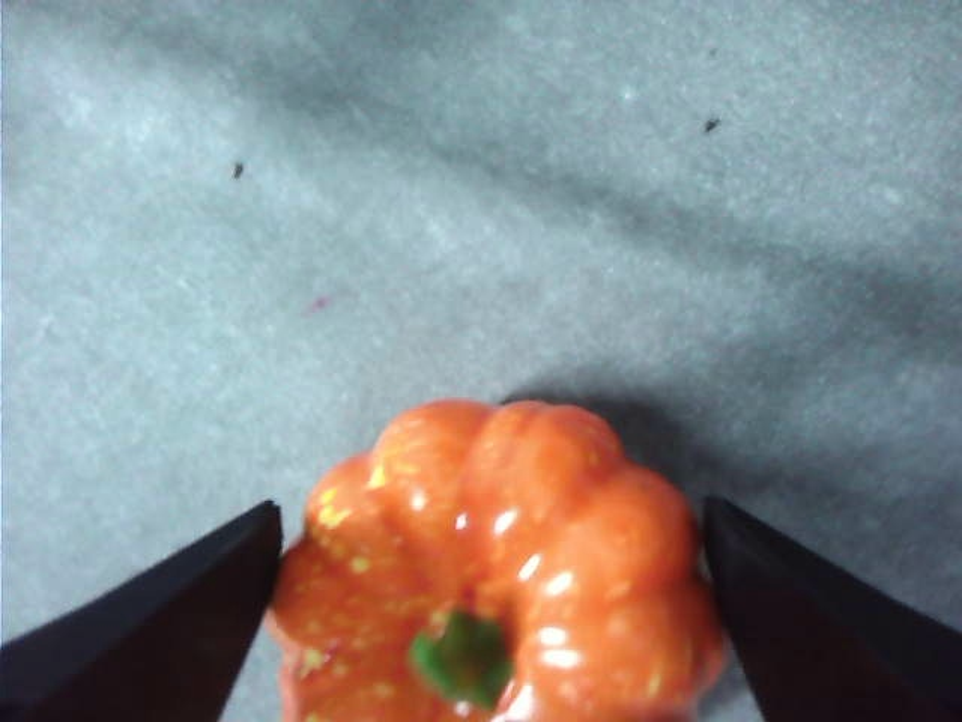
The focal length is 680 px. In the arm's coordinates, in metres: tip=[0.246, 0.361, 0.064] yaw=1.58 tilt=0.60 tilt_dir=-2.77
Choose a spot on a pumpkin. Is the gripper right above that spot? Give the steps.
Pumpkin: pixel (496, 572)
Spot straight below the gripper: (498, 521)
Offset right in the image ~ 0.006 m
Offset up in the image ~ -0.006 m
Image right, in the arm's axes = (cos(yaw), sin(yaw)) = (cos(1.58), sin(1.58)) = (-0.009, 1.000)
Image up, in the arm's axes = (-sin(yaw), cos(yaw)) = (-1.000, -0.009)
Move = offset right * image right + offset up * image up = 0.006 * (-0.009, 1.000) + (-0.006) * (-1.000, -0.009) = (0.006, 0.006) m
New position = tip + move = (0.246, 0.361) + (0.006, 0.006) = (0.252, 0.367) m
Distance to move = sqrt(0.006**2 + 0.006**2) = 0.008 m
Lined up (within 0.02 m)? 0.008 < 0.02, so yes
